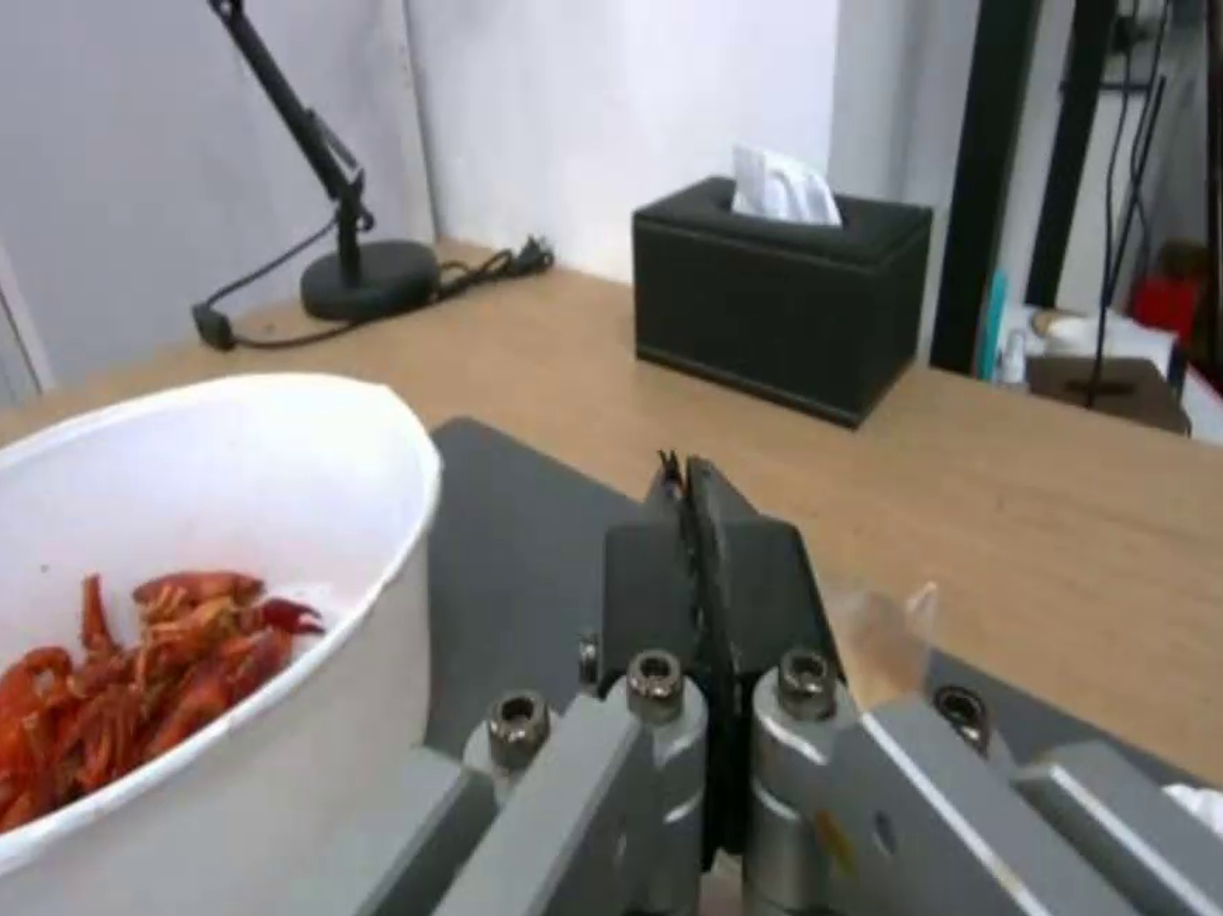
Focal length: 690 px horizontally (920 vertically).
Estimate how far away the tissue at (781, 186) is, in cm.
54.2
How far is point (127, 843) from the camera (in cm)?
18.1
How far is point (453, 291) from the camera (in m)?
0.726
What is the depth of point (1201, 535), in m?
0.389
